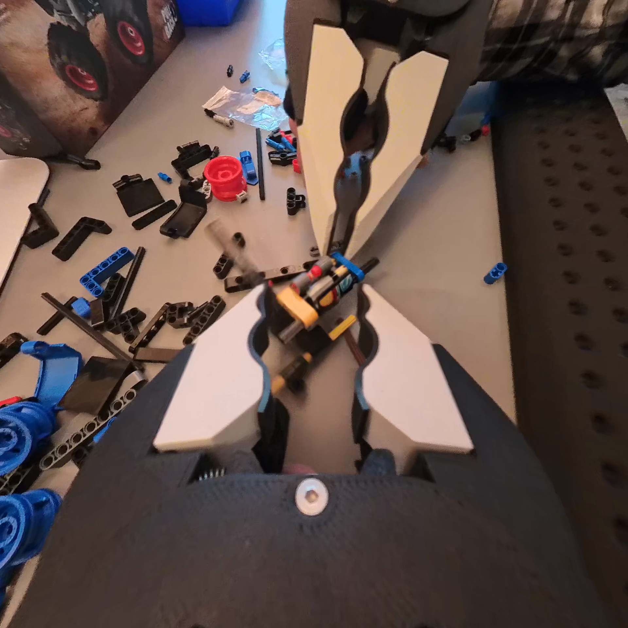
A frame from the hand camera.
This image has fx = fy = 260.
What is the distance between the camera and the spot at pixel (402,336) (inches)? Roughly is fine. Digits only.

4

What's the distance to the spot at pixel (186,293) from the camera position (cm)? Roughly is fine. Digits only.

19

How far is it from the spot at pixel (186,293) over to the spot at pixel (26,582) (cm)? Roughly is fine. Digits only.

16

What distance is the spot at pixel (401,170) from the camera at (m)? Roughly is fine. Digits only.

0.13

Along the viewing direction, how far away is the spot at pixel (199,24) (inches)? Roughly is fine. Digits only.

14

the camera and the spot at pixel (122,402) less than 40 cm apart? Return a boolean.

true

